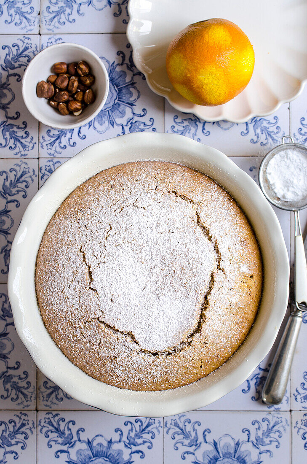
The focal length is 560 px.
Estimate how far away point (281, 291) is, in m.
0.511
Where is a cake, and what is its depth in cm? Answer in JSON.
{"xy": [148, 276], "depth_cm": 49.0}
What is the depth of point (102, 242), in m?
0.493
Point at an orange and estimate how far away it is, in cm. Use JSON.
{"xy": [210, 61], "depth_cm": 52.4}
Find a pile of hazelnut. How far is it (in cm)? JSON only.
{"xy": [68, 87], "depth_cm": 58.8}
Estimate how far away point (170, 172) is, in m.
0.519
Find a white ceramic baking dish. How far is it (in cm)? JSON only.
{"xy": [33, 241], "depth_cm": 52.3}
